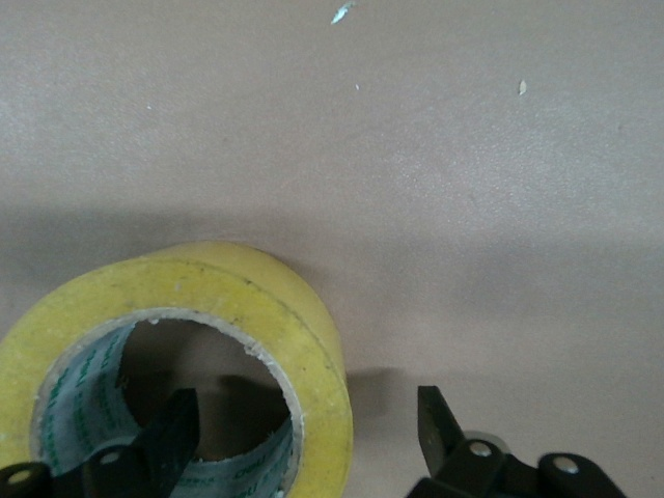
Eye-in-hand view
- Give the depth of the spot at 78,407 relative to the camera.
A) 5.8 cm
B) 13.0 cm
C) 8.7 cm
D) 19.4 cm
- B
- Estimate how far from the lens the spot at 57,253 is.
A) 43.1 cm
B) 25.1 cm
C) 8.5 cm
D) 14.6 cm
- D
- Give the depth of the spot at 67,86 relative to the camera.
A) 13.9 cm
B) 23.9 cm
C) 40.9 cm
- A
- From the camera, how far is the spot at 349,199?
A) 29.1 cm
B) 14.8 cm
C) 7.6 cm
D) 57.0 cm
- B
- What's the distance from my viewpoint to the spot at 489,320?
A) 22.7 cm
B) 10.7 cm
C) 15.6 cm
- C
- Would the spot at 583,427 be more than 30 cm from the camera in this shot?
A) Yes
B) No
- B
- Can you tell how far the spot at 402,37 is from the camera?
A) 6.9 cm
B) 14.2 cm
C) 29.3 cm
- B
- what's the real distance the spot at 67,86 to the spot at 349,199
A) 10.6 cm
B) 50.4 cm
C) 23.2 cm
- A
